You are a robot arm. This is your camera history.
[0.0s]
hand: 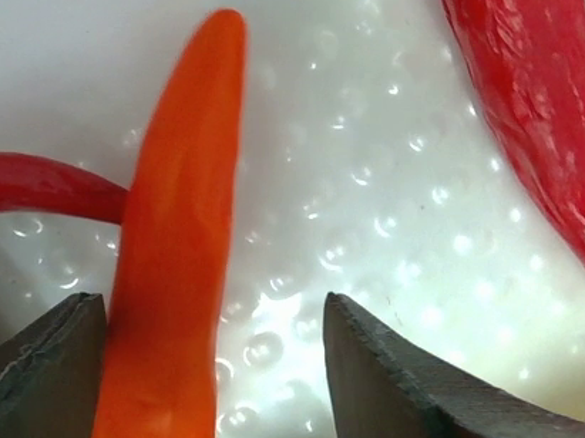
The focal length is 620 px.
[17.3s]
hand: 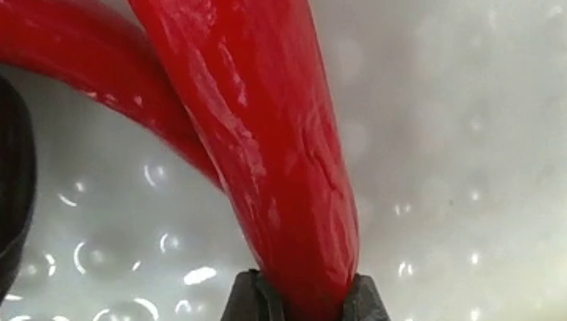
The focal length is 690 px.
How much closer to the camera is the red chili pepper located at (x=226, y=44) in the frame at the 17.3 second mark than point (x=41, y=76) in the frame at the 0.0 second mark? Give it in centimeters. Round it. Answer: 6 cm.
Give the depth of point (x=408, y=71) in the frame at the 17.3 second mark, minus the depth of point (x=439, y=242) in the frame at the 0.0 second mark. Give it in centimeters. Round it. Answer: -4 cm.
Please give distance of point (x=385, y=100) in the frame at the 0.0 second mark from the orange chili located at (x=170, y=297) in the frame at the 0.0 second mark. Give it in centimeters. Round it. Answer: ~8 cm.
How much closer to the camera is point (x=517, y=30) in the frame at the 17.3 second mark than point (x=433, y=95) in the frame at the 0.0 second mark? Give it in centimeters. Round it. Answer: 3 cm.
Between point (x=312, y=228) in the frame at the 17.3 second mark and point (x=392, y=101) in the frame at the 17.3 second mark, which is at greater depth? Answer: Point (x=392, y=101) in the frame at the 17.3 second mark.
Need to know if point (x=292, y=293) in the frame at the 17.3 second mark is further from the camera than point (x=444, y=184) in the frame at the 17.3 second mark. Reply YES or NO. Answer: NO.
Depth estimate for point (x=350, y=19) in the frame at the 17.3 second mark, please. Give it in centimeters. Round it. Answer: ~14 cm.
